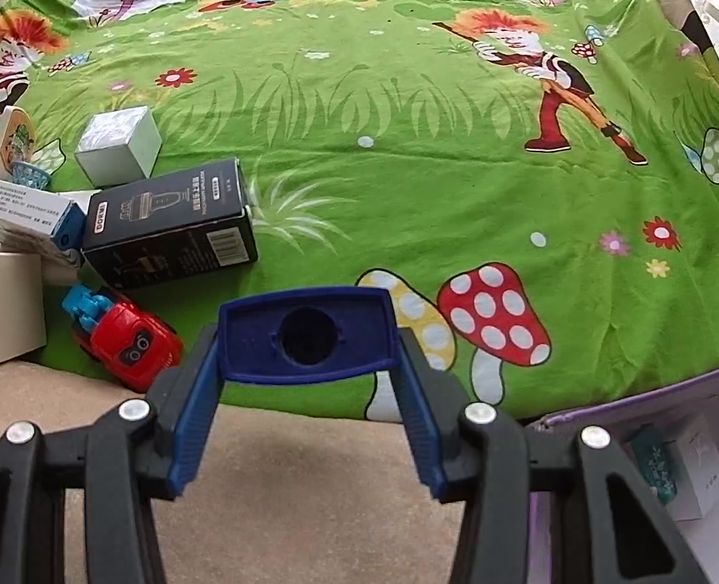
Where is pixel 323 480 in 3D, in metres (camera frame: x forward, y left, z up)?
(0.125, 0.010, -0.064)

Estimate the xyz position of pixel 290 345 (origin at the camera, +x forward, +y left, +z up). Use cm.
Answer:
(11.2, 1.9, -1.5)

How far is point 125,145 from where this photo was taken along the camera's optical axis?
0.198 meters

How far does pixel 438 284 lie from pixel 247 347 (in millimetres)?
117

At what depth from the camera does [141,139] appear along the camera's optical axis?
21.3 centimetres

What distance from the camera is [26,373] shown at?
13.1 centimetres

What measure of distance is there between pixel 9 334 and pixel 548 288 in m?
0.271

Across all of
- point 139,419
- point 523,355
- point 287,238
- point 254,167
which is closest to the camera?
point 139,419

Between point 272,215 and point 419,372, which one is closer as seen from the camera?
point 419,372

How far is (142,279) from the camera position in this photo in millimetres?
185

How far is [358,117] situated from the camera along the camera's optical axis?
0.844 feet

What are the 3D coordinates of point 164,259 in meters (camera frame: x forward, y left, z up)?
(0.177, 0.093, 0.013)

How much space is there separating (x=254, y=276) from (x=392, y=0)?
382mm

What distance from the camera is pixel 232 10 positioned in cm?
36.4

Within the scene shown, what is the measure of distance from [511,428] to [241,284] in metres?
0.152

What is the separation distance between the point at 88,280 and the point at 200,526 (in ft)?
0.495

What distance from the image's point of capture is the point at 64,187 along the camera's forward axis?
0.219 meters

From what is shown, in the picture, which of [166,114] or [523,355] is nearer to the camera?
[523,355]

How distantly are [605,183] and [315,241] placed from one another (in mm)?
204

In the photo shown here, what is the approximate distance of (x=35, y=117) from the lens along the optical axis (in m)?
0.268

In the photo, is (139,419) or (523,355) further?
(523,355)

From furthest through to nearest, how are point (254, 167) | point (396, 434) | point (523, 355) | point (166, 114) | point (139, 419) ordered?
point (166, 114) > point (254, 167) > point (523, 355) > point (396, 434) > point (139, 419)

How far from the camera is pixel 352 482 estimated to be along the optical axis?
128 mm
